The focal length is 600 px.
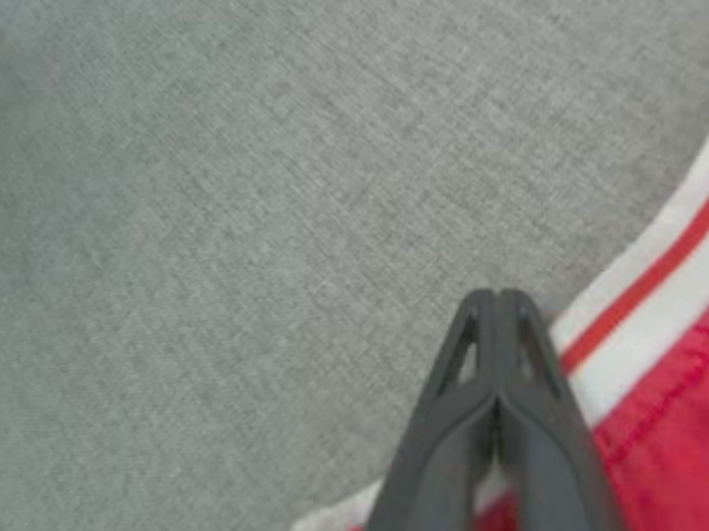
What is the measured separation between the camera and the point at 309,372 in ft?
0.394

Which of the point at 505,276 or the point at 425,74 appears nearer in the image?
the point at 505,276

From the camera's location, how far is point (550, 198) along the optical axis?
0.361 feet

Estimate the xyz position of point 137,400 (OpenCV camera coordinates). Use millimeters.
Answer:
(-44, 28, 135)

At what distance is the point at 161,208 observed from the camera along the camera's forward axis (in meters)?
0.150

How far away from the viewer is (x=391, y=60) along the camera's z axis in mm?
137

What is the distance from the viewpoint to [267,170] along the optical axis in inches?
5.55

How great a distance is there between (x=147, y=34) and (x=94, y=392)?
95mm

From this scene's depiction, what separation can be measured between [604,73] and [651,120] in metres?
0.015

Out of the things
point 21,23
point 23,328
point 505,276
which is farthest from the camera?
point 21,23

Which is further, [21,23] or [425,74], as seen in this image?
[21,23]

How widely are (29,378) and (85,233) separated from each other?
0.035 meters

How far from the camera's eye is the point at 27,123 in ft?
0.595

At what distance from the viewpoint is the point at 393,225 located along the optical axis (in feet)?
0.402

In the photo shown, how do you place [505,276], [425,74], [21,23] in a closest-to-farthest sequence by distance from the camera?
[505,276]
[425,74]
[21,23]

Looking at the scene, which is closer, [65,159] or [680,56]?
[680,56]

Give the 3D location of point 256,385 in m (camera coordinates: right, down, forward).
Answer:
(-0.019, 0.024, 0.124)

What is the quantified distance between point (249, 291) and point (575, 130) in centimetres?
7.5

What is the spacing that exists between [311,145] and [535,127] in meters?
0.051

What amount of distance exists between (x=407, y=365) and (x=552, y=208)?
0.134 feet

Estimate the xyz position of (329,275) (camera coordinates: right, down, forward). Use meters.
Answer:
(-0.005, 0.002, 0.125)

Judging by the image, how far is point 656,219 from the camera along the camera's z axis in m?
0.093

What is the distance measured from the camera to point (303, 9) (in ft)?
0.506
